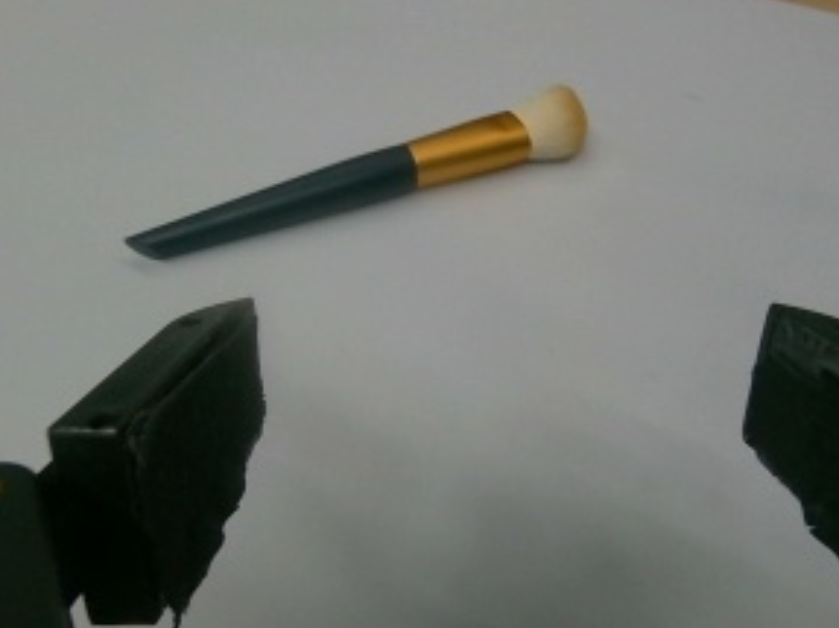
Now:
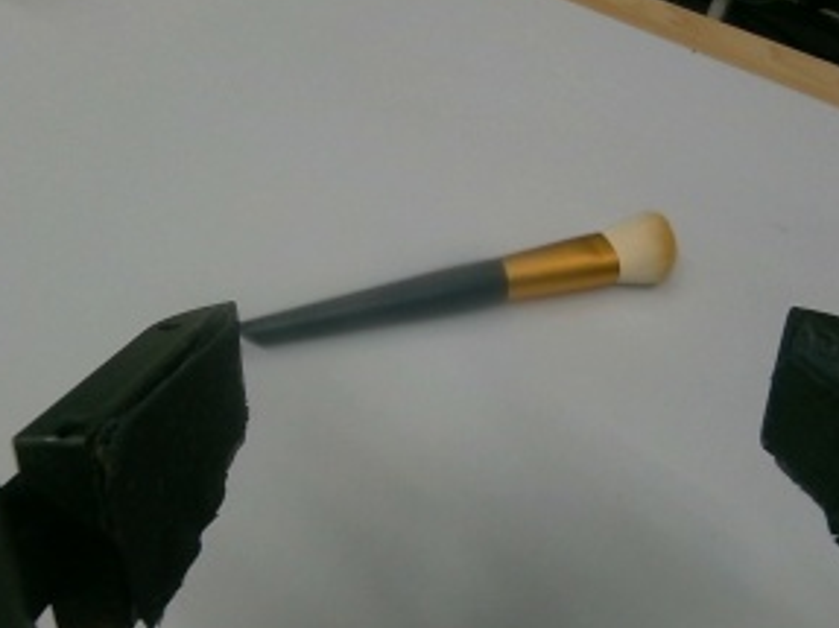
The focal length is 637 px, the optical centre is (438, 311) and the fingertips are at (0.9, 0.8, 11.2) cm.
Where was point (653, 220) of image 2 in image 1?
[560, 93]
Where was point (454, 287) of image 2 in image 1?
[360, 178]
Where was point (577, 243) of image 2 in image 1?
[485, 122]
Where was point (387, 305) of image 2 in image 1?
[292, 201]
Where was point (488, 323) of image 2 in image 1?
[399, 213]
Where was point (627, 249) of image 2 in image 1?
[536, 125]
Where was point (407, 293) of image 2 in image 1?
[313, 187]
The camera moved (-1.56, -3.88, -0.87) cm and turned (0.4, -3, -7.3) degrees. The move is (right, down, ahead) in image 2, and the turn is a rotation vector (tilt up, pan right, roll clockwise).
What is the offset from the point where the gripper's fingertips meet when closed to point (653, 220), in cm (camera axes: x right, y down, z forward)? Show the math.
In image 1: (560, 93)
Lens distortion: small
With the camera's turn undone = (560, 93) rotated by (-0.4, 3, 7.3) degrees = (621, 115)
Disparity in y = 115 - 220 = -105 px
Pixels from centre = 115 - 311 = -196 px
Depth = (focal length * move down - pixels from centre * move ahead) / disparity = (637 * (-3.88) - (-196) * (-0.87)) / (-105) = (-2471.56 - 170.52) / (-105) = -2642.08 / (-105) = 25.2 cm
Right of the camera = (x - centre x) * depth / focal length = (653 - 438) * 25.2 / 637 = 8.5 cm
Down from the camera = (y - centre y) * depth / focal length = (220 - 311) * 25.2 / 637 = -3.6 cm
Offset = (right, down, depth) - fingertips = (8.5, -3.6, 25.2) - (0.9, 0.8, 11.2) = (7.6, -4.4, 14.0) cm
Between the fingers? no
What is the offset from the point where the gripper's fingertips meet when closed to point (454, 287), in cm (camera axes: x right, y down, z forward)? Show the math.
In image 1: (360, 178)
Lens distortion: small
With the camera's turn undone = (360, 178) rotated by (-0.4, 3, 7.3) degrees = (411, 177)
Disparity in y = 177 - 287 = -110 px
Pixels from centre = 177 - 311 = -134 px
Depth = (focal length * move down - pixels from centre * move ahead) / disparity = (637 * (-3.88) - (-134) * (-0.87)) / (-110) = (-2471.56 - 116.58) / (-110) = -2588.14 / (-110) = 23.5 cm
Right of the camera = (x - centre x) * depth / focal length = (454 - 438) * 23.5 / 637 = 0.6 cm
Down from the camera = (y - centre y) * depth / focal length = (287 - 311) * 23.5 / 637 = -0.9 cm
Offset = (right, down, depth) - fingertips = (0.6, -0.9, 23.5) - (0.9, 0.8, 11.2) = (-0.3, -1.7, 12.3) cm
Between the fingers? no
